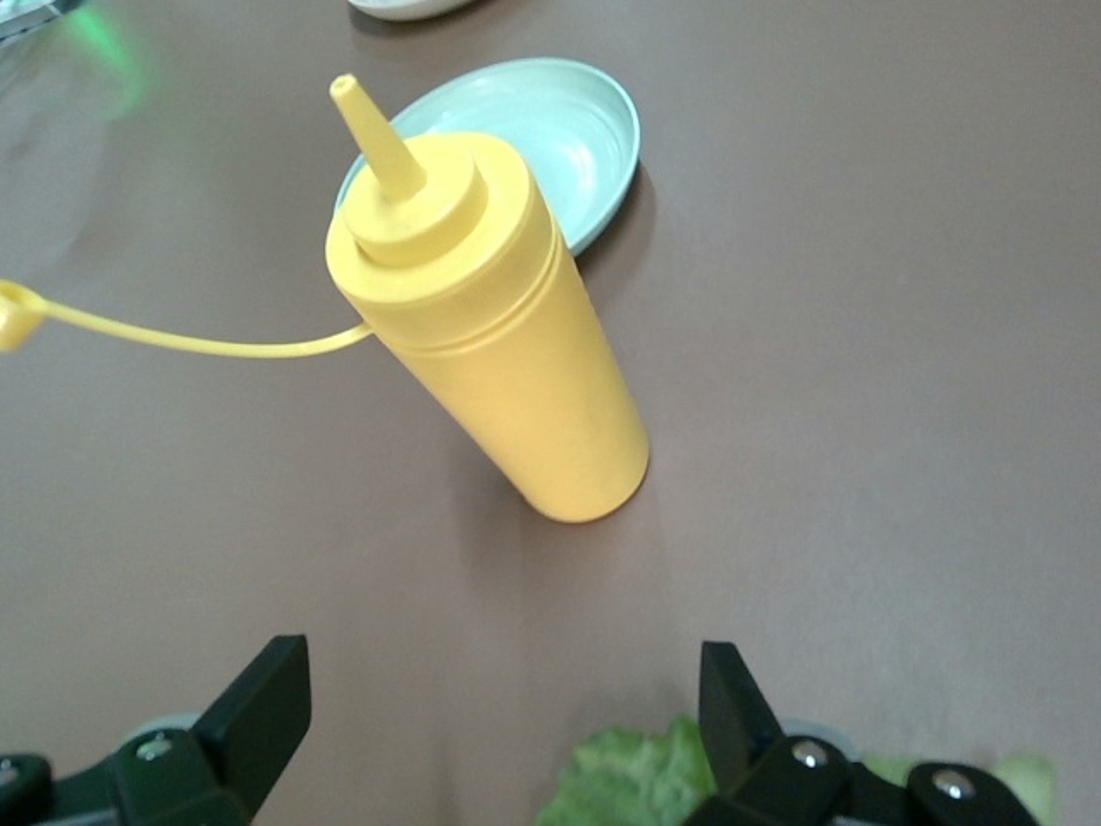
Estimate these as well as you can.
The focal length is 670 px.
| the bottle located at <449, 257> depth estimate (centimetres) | 17 |
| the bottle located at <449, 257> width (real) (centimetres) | 6 |
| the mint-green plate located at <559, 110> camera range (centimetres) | 43 |
